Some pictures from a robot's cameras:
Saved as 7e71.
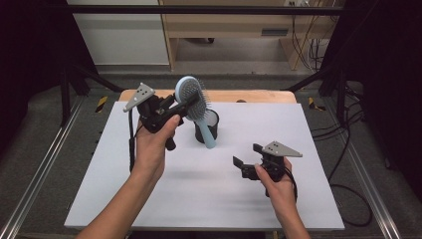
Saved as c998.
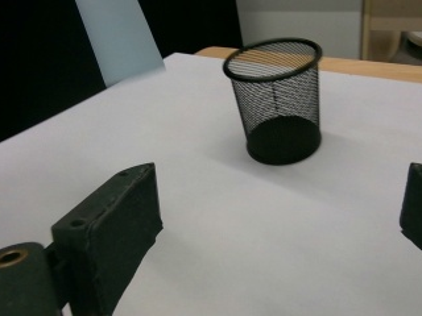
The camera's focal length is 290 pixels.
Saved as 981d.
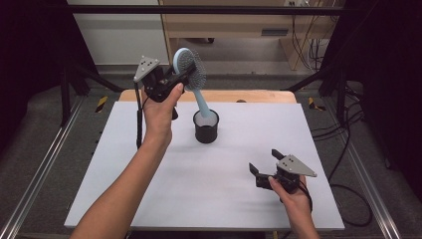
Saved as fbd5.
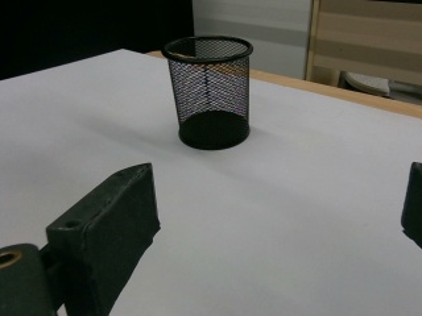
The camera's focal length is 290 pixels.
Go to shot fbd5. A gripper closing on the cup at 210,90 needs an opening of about 7.6 centimeters.
